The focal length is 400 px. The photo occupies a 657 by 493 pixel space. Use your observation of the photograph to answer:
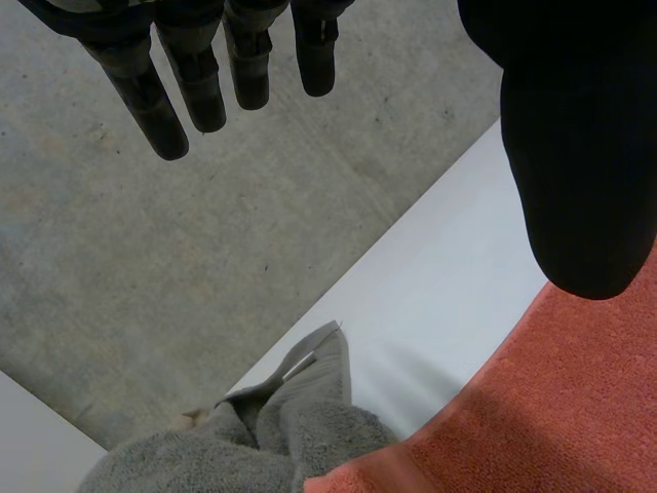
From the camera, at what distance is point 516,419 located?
23.8 centimetres

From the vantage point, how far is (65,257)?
56.9cm

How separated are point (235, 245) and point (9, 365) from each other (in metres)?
0.35

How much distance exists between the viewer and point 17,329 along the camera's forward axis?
22.00 inches

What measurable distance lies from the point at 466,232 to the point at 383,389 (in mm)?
220

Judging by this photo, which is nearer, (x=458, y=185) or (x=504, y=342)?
(x=504, y=342)

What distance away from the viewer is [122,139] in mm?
579

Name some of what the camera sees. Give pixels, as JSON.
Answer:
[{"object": "crumpled grey cloth", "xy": [258, 443]}]

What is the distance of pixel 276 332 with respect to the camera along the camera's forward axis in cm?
66.1

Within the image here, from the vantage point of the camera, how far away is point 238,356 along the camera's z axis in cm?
64.7

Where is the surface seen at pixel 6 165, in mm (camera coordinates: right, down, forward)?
(-438, -114, 542)

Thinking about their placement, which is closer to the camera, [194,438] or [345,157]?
[194,438]

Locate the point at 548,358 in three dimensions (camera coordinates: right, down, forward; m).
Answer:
(0.141, 0.070, 0.257)

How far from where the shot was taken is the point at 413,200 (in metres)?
0.71

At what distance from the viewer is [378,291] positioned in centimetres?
52.2

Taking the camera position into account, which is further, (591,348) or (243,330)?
(243,330)

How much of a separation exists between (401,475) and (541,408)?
0.09 meters

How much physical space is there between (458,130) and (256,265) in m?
0.43
